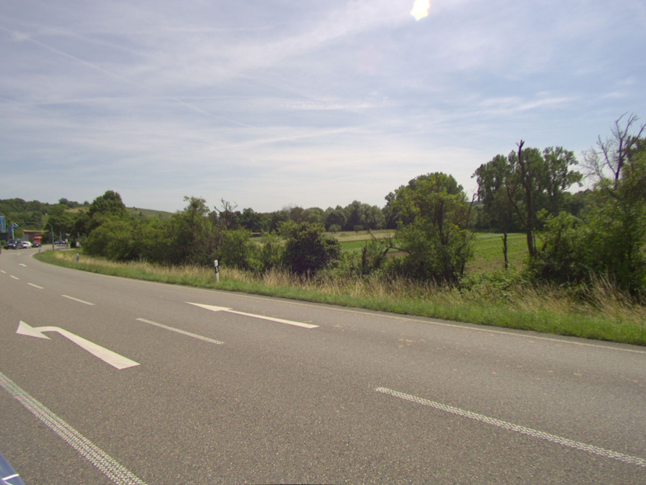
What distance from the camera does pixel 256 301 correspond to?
426 inches

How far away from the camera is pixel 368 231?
57.9 feet

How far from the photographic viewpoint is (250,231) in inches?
978

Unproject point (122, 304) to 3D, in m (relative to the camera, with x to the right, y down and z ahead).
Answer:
(-5.35, 1.59, 10.41)

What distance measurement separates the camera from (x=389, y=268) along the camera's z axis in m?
18.8

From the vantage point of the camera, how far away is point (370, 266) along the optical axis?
64.0 ft

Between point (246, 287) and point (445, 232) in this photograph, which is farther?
point (445, 232)

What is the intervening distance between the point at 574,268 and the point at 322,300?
899 cm

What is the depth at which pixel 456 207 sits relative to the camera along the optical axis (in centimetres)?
1587

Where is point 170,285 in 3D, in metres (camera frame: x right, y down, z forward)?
(-6.12, 1.69, 15.78)

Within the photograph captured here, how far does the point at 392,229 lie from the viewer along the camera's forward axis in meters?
17.7

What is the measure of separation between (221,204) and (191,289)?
1777 centimetres

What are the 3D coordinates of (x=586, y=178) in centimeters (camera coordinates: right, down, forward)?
(929, -220, 1490)

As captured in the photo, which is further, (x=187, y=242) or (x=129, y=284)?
(x=187, y=242)

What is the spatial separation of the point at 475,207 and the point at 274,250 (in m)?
11.5

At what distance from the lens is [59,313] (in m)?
8.83

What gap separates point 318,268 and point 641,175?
1285 centimetres

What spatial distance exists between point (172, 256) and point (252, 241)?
1083cm

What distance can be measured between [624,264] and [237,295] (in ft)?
41.1

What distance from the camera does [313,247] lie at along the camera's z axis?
2093 cm

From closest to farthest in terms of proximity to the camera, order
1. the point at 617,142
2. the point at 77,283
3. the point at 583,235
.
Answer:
the point at 583,235 → the point at 617,142 → the point at 77,283

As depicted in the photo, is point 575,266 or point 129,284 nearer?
point 575,266

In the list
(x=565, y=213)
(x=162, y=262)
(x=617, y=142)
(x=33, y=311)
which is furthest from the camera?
(x=162, y=262)
